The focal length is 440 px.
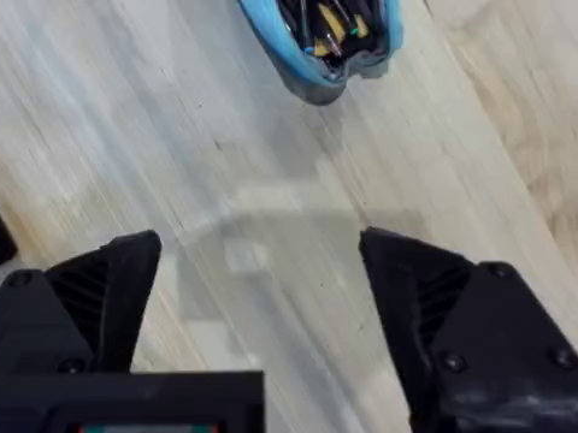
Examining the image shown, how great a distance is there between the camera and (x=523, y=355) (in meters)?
0.115

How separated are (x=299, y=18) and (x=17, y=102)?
9.73 inches

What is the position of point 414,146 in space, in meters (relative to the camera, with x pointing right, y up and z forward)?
(0.106, 0.060, 0.382)

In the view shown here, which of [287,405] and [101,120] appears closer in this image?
[101,120]

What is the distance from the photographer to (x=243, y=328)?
38.6 centimetres

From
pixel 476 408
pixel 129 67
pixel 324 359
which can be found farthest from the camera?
pixel 324 359

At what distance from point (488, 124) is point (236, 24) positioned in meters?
0.228

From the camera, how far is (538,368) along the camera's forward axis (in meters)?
0.111

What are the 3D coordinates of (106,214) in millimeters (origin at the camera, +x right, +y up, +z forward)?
(-158, 2, 371)

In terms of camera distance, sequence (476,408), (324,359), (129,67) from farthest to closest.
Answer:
(324,359)
(129,67)
(476,408)

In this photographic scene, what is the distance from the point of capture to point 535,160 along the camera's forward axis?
15.28 inches

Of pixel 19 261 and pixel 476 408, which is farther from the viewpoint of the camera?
pixel 19 261

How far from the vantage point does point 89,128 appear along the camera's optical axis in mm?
365

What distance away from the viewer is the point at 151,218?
374mm

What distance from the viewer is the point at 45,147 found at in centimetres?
36.4

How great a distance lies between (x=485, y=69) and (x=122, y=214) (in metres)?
0.332

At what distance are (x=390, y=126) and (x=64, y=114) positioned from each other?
27.8 cm

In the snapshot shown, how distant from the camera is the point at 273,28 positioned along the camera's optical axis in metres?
0.284

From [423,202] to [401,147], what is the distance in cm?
5.1

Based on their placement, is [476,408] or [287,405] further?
[287,405]

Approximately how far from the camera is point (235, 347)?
0.387m

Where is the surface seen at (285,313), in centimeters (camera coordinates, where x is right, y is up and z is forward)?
(-0.3, -8.5, 38.7)

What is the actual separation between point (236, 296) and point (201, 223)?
7.1cm
